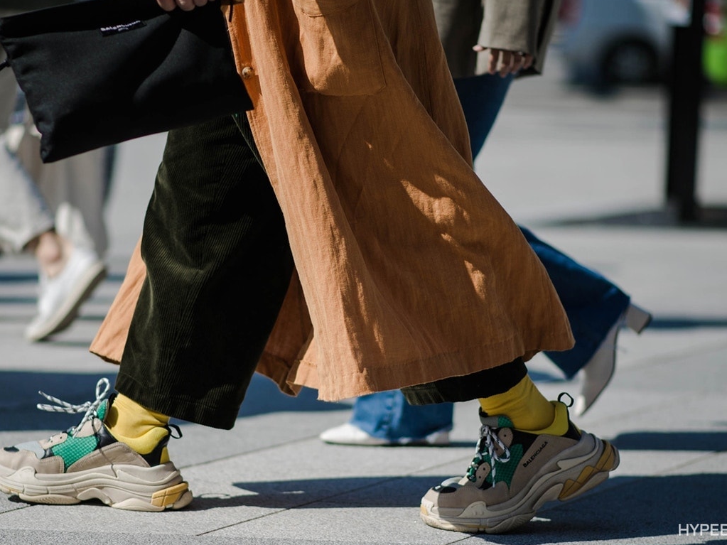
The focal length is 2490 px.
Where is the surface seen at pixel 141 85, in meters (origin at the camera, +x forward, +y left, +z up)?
(4.58, 0.41, 0.34)

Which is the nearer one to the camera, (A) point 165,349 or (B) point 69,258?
(A) point 165,349

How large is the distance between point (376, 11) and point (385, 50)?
75 mm

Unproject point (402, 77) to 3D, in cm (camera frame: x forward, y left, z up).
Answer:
(475, -7, 37)

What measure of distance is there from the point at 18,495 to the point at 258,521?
0.57m

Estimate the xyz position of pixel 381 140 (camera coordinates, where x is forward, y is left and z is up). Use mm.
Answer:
(4812, -34, 255)

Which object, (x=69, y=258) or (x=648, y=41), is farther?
(x=648, y=41)

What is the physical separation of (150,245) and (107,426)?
42 cm

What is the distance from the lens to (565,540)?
17.0 feet

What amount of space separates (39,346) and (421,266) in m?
4.80

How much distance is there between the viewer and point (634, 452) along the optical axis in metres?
6.75

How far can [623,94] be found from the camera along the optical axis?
42396 millimetres

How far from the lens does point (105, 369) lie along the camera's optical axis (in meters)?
8.60

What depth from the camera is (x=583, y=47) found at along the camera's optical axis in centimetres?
4287

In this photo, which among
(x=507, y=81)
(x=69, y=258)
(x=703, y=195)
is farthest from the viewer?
(x=703, y=195)

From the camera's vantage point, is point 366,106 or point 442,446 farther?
point 442,446

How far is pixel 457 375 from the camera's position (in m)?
4.84

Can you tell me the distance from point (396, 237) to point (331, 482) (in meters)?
1.31

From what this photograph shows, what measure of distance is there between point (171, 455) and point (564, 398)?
174cm

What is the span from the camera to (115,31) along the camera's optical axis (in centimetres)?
460

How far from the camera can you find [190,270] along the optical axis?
515cm

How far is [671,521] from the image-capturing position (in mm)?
5444

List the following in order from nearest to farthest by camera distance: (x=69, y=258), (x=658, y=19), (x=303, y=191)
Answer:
(x=303, y=191)
(x=69, y=258)
(x=658, y=19)
